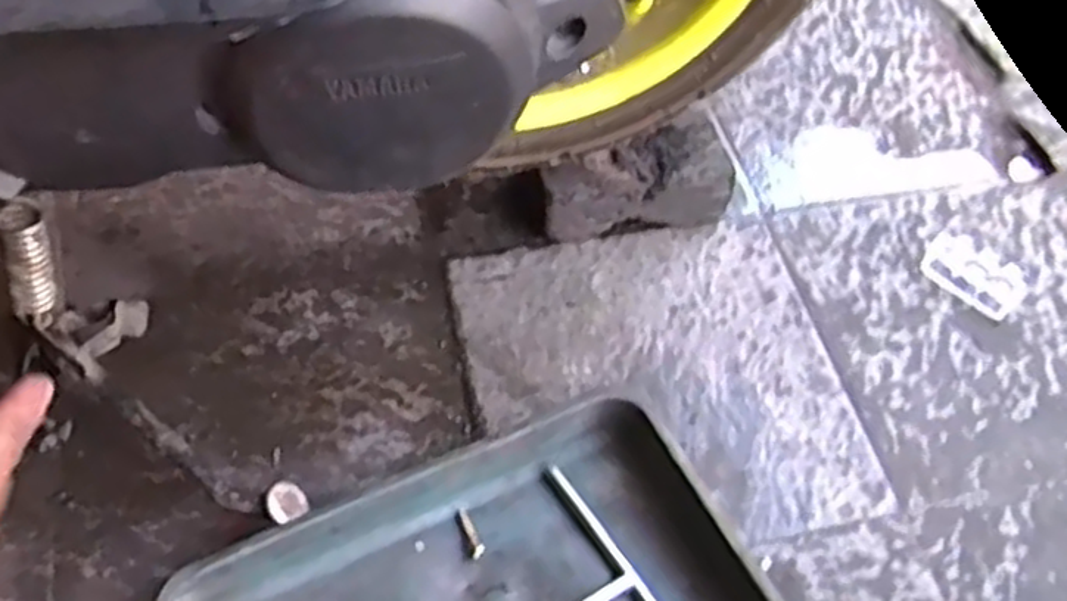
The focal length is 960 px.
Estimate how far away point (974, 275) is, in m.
0.831
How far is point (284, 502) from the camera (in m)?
0.635
